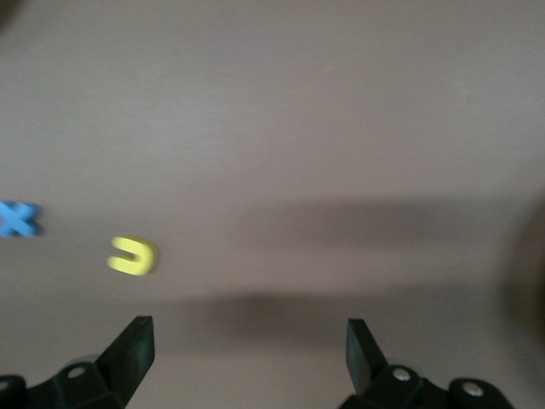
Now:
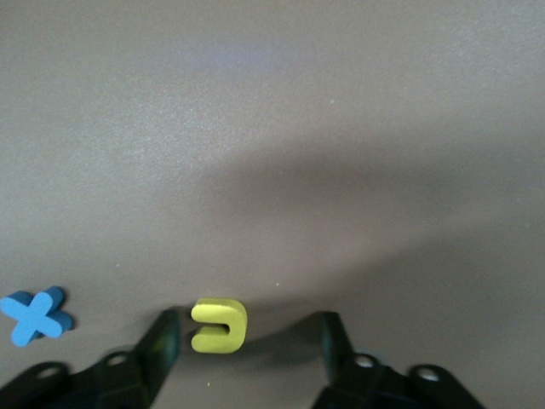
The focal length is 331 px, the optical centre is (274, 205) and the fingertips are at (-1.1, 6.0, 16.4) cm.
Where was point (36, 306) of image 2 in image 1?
[19, 212]
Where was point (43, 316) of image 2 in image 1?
[23, 221]
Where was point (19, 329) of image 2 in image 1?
[3, 224]
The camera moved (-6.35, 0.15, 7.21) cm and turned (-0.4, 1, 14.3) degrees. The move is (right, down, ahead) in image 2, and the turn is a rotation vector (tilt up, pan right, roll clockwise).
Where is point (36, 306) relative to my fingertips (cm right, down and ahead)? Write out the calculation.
In image 1: (19, 212)
Lens distortion: small
With the camera's turn undone = (19, 212) rotated by (0.4, -1, -14.3) degrees = (19, 274)
Disparity in y = 274 - 306 = -32 px
Pixels from centre = 274 - 205 = 69 px
Depth = (focal length × move down - pixels from centre × move ahead) / disparity = (331 × 0.15 - 69 × 7.21) / (-32) = (49.65 - 497.49) / (-32) = -447.84 / (-32) = 14.0 cm
Right of the camera = (x - centre x) × depth / focal length = (36 - 274) × 14.0 / 331 = -10.1 cm
Down from the camera = (y - centre y) × depth / focal length = (306 - 205) × 14.0 / 331 = 4.3 cm
From the fingertips = (right, down, depth) - fingertips = (-10.1, 4.3, 14.0) - (-1.1, 6.0, 16.4) = (-9.0, -1.7, -2.4) cm
Would closing now pinch that exact spot? no
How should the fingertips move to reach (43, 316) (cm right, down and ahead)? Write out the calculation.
In image 1: (23, 221)
Lens distortion: small
With the camera's turn undone = (23, 221) rotated by (0.4, -1, -14.3) degrees = (26, 282)
Disparity in y = 282 - 316 = -34 px
Pixels from centre = 282 - 205 = 77 px
Depth = (focal length × move down - pixels from centre × move ahead) / disparity = (331 × 0.15 - 77 × 7.21) / (-34) = (49.65 - 555.17) / (-34) = -505.52 / (-34) = 14.9 cm
Right of the camera = (x - centre x) × depth / focal length = (43 - 274) × 14.9 / 331 = -10.4 cm
Down from the camera = (y - centre y) × depth / focal length = (316 - 205) × 14.9 / 331 = 5.0 cm
From the fingertips = (right, down, depth) - fingertips = (-10.4, 5.0, 14.9) - (-1.1, 6.0, 16.4) = (-9.3, -1.0, -1.5) cm
Would closing now pinch that exact spot? no
